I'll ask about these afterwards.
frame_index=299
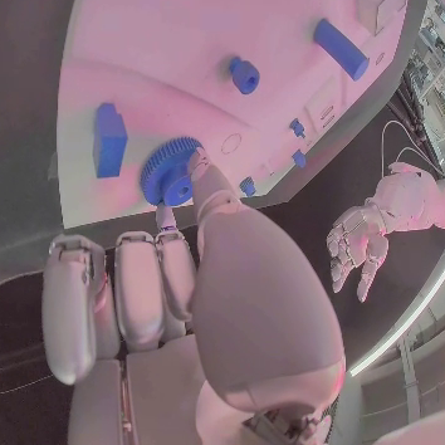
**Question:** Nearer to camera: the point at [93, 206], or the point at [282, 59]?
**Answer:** The point at [282, 59] is the nearer one.

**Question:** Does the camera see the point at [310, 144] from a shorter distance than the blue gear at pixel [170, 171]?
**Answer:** Nope.

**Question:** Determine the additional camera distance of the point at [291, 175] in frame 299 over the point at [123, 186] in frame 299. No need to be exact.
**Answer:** 296 mm farther.

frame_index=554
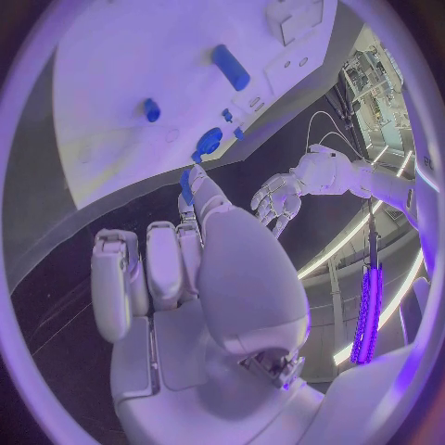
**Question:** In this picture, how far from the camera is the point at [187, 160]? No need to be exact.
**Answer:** It's 274 mm away.

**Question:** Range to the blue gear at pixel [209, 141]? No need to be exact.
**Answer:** Somewhere near 223 mm.

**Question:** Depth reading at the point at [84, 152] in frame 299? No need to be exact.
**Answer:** It's 77 mm away.

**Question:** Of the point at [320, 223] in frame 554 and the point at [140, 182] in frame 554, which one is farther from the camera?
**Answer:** The more distant is the point at [320, 223] in frame 554.

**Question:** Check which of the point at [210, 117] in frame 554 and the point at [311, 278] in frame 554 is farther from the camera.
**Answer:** The point at [311, 278] in frame 554, it's more distant.

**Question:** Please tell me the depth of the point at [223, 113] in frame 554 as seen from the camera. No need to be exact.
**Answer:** 188 mm or so.

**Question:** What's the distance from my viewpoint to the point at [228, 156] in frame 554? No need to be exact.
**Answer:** That's 487 mm.

